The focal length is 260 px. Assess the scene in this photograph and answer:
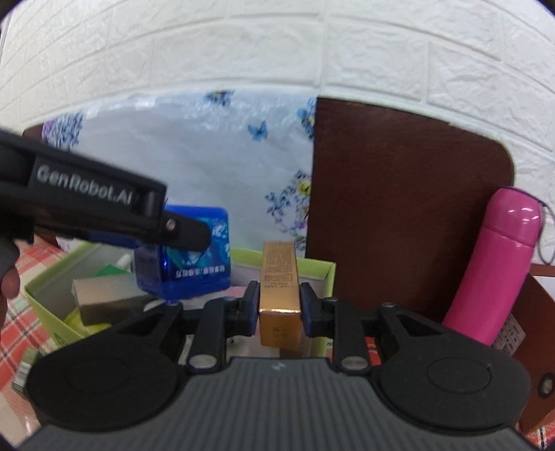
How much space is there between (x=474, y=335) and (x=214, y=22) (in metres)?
0.405

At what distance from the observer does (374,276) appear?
9.65 inches

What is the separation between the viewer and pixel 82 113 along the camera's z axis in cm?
26.1

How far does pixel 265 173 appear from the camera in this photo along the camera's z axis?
234 millimetres

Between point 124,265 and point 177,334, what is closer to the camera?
point 177,334

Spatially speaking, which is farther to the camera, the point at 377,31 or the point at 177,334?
the point at 377,31

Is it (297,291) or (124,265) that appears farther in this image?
(124,265)

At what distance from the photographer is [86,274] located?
0.787ft

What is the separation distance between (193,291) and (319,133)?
0.531 ft

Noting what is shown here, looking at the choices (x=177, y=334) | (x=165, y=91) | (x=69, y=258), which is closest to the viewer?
(x=177, y=334)

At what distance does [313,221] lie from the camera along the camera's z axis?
0.790 feet

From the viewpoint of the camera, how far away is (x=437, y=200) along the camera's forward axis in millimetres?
204

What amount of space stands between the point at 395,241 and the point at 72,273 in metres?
0.346

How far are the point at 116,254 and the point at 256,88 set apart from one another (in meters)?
0.266

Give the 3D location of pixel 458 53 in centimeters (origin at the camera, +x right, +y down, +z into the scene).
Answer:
(17.6, -17.0, 16.3)

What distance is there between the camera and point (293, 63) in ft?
0.693

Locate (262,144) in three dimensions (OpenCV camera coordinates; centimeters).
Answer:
(-1.5, -7.3, 22.5)

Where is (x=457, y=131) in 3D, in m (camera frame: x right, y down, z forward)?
(0.161, -0.085, 0.180)

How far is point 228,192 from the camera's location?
0.817 feet

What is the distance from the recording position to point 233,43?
8.42 inches

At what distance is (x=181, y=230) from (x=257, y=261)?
149mm

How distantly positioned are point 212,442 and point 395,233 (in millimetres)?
230

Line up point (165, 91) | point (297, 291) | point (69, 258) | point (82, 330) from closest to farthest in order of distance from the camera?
1. point (297, 291)
2. point (82, 330)
3. point (69, 258)
4. point (165, 91)
